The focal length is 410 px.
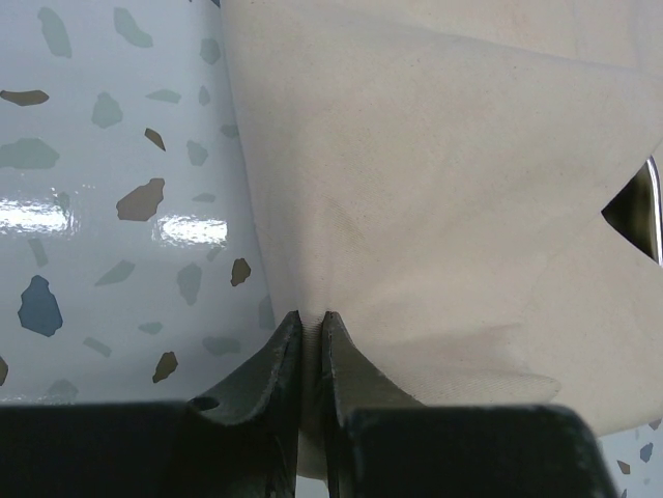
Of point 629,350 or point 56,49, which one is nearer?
point 56,49

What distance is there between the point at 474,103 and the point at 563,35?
14.4 centimetres

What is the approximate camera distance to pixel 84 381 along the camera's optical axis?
14.8 cm

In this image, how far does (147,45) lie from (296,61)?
2.47 inches

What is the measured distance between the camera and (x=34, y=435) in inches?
1.26

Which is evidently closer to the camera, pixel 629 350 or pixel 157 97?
pixel 157 97

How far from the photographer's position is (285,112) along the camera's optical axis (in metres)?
0.167

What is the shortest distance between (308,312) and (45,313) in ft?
0.313

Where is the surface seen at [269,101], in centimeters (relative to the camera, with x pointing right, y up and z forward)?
(-2.8, 6.3, 16.7)

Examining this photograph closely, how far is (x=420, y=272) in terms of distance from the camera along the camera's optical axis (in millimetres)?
194

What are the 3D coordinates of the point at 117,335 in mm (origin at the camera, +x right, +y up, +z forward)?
(-85, -32, 154)

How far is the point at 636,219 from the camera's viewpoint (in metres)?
0.273

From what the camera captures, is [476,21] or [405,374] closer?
[405,374]

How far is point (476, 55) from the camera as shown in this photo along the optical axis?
200 mm

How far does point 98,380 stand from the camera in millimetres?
150

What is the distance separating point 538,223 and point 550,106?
0.206 ft

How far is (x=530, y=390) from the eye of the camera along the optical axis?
212mm
